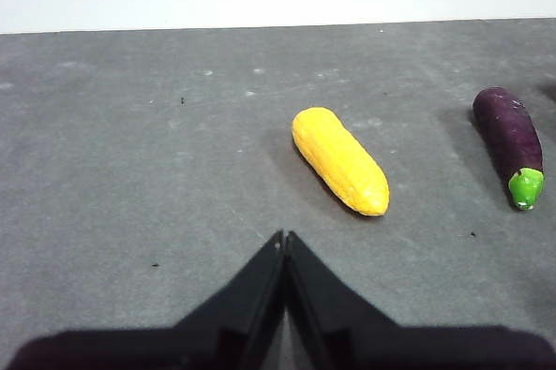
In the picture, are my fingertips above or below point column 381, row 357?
Above.
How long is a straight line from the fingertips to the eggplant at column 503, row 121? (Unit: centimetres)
32
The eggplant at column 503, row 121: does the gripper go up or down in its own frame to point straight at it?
down
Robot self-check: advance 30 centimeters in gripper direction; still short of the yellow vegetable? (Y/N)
N.
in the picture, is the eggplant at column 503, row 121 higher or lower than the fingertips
Higher.
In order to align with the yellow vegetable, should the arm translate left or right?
right
